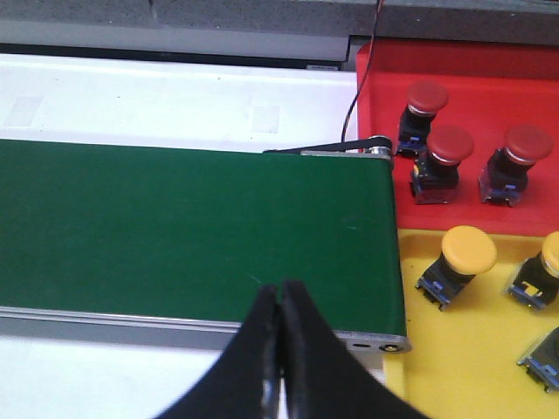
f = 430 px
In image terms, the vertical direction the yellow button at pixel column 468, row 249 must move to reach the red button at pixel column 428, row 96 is up.
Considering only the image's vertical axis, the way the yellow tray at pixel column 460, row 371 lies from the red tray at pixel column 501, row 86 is down.
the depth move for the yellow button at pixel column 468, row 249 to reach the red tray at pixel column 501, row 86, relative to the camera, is farther
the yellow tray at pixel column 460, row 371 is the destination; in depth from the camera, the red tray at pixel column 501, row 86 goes closer
